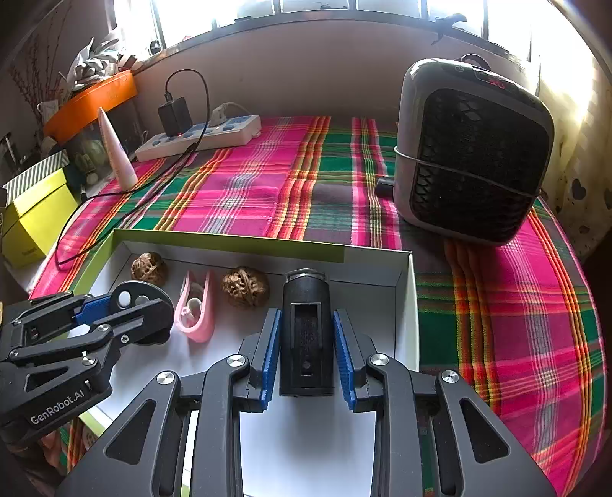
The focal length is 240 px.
please estimate depth for the spot at pixel [161, 348]
Roughly is fine. Answer in a sentence.
=> The distance between the lens and the spot at pixel [161, 348] is 13 centimetres.
For the spot at pixel [366, 142] and the spot at pixel [306, 267], which is farther from the camera? Answer in a sentence.
=> Depth comparison of the spot at pixel [366, 142] and the spot at pixel [306, 267]: the farther is the spot at pixel [366, 142].
Which is farther from the spot the photo was taken from, the spot at pixel [289, 264] or the spot at pixel [321, 381]? Answer in a sentence.
=> In terms of distance to the camera, between the spot at pixel [289, 264] and the spot at pixel [321, 381] the larger belongs to the spot at pixel [289, 264].
please estimate depth for the spot at pixel [279, 201]
Roughly is fine. Answer in a sentence.
=> The scene depth at the spot at pixel [279, 201] is 21 centimetres.
Say whether the spot at pixel [377, 118] is located less than 50 centimetres from the camera that shot this. True or false?
=> True
